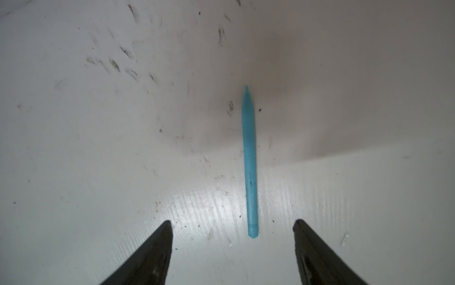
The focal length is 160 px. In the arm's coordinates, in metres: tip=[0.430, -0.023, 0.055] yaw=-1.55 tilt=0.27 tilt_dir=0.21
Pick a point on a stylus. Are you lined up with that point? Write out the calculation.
Stylus: pixel (249, 160)
Where the gripper would land: (231, 195)
Error right in the picture ≈ 0.014 m
Error up in the picture ≈ 0.030 m
Picture right, in the arm's axes = (cos(yaw), sin(yaw)) = (cos(-1.55), sin(-1.55)) = (0.021, -1.000)
Picture up, in the arm's axes = (-sin(yaw), cos(yaw)) = (1.000, 0.021)
Move = error right × picture right + error up × picture up = 0.014 × (0.021, -1.000) + 0.030 × (1.000, 0.021) = (0.030, -0.013) m
Target = tip + move = (0.430, -0.023) + (0.030, -0.013) = (0.460, -0.036) m
Distance to move = √(0.030² + (-0.013)²) = 0.033 m
Lined up (within 0.02 m)? 0.033 ≥ 0.02, so no
